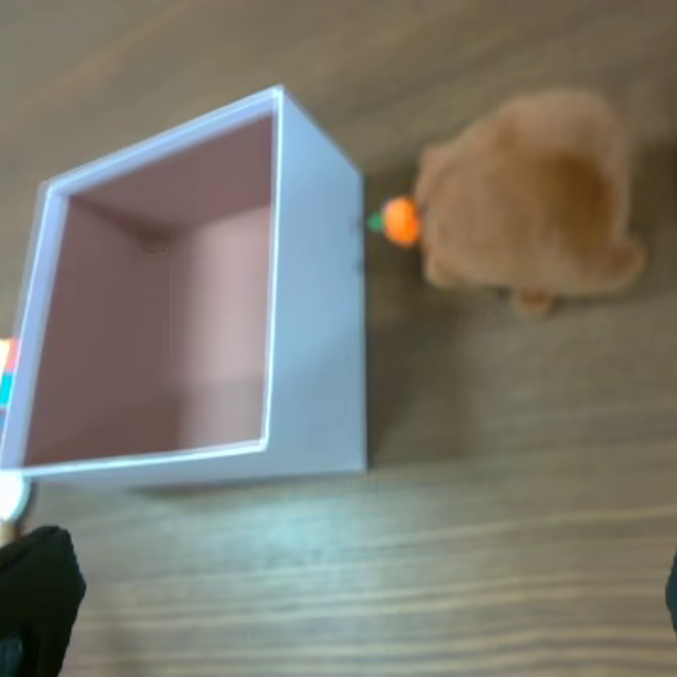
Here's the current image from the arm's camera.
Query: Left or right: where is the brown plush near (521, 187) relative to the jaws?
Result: right
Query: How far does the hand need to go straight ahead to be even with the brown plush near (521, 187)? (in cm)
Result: 17.9
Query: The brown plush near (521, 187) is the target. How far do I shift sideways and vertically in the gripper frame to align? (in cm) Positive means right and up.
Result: [5.9, 2.3]
